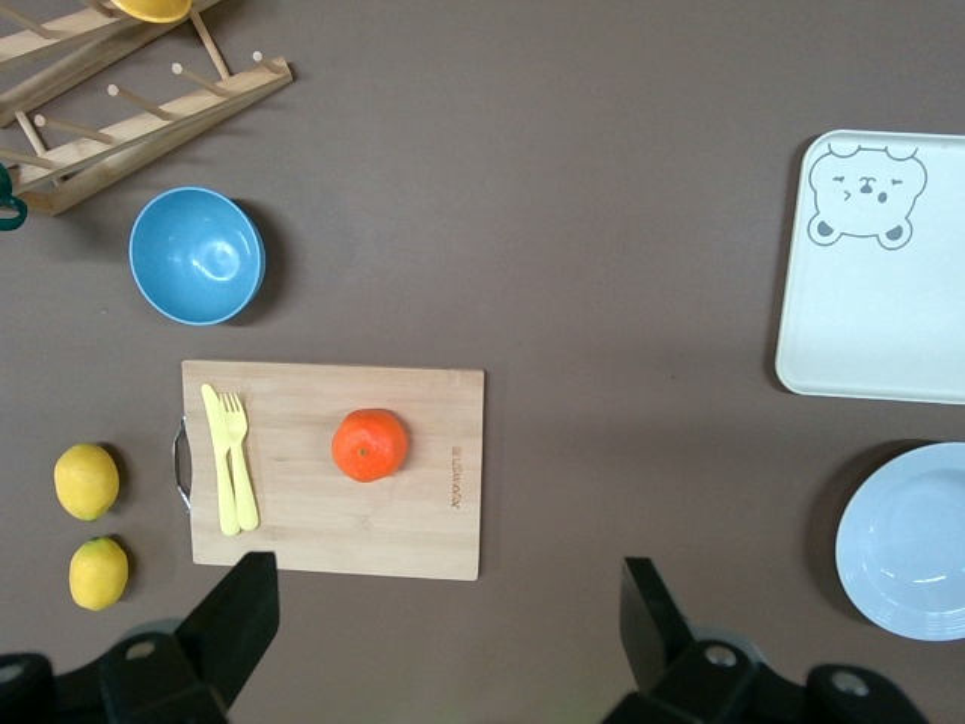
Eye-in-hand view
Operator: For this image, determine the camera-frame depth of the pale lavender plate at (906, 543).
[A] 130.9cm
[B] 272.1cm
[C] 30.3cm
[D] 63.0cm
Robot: D
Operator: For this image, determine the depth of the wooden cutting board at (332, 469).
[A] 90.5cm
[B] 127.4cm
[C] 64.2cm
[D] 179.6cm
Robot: C
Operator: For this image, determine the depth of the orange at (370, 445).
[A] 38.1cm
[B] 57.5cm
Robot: B
